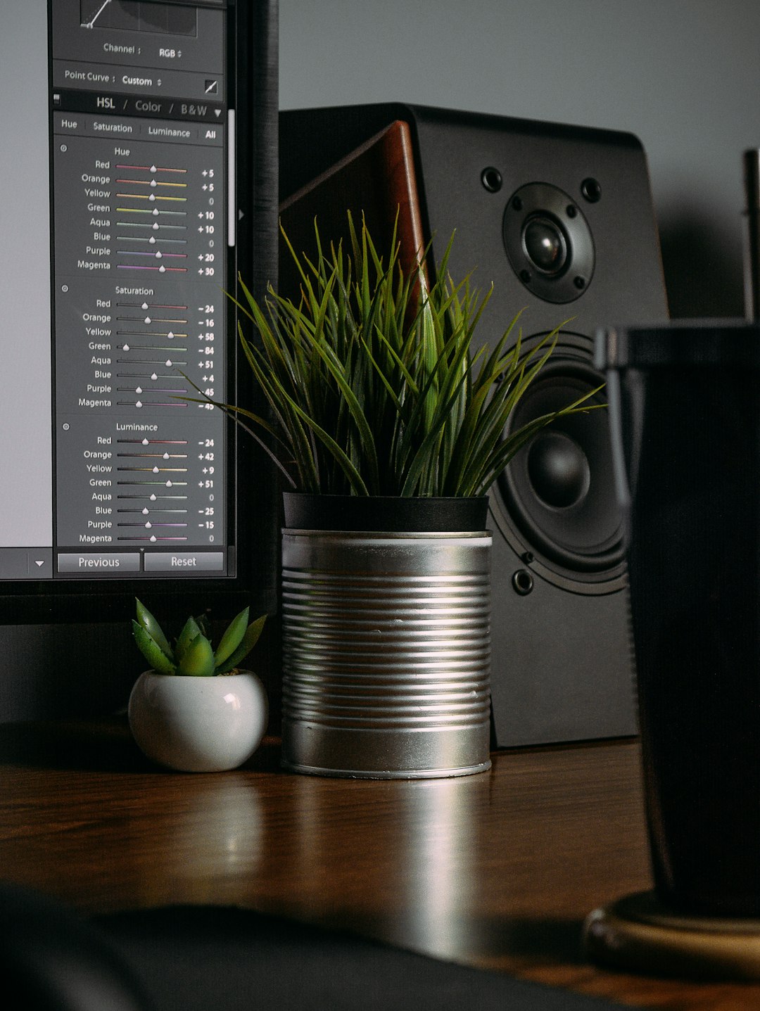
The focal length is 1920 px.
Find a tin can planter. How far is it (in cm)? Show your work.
Location: (385, 637)
Opposite edges: (381, 497), (389, 777)
Size in the image = √((389 − 381)² + (777 − 497)²) = 280 px
Actual size ≈ 13.1 cm
Distance from the camera = focal length × actual size ÷ size in the image = 1920 × 13.1 ÷ 280 = 89.8 cm
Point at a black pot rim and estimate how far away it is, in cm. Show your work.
Location: (384, 513)
Opposite edges: (285, 509), (487, 513)
Size in the image = √((487 − 285)² + (513 − 509)²) = 202 px
Actual size ≈ 9.5 cm
Distance from the camera = focal length × actual size ÷ size in the image = 1920 × 9.5 ÷ 202 = 90.3 cm
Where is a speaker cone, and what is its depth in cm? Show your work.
Location: (565, 473)
Opposite edges: (557, 348), (575, 574)
Size in the image = √((575 − 557)² + (574 − 348)²) = 227 px
Actual size ≈ 12.5 cm
Distance from the camera = focal length × actual size ÷ size in the image = 1920 × 12.5 ÷ 227 = 105.7 cm
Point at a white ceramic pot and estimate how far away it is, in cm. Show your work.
Location: (198, 719)
Opposite edges: (129, 717), (266, 721)
Size in the image = √((266 − 129)² + (721 − 717)²) = 137 px
Actual size ≈ 6.5 cm
Distance from the camera = focal length × actual size ÷ size in the image = 1920 × 6.5 ÷ 137 = 91.1 cm
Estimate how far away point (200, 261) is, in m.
0.967
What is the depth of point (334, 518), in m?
0.910
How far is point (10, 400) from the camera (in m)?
0.932
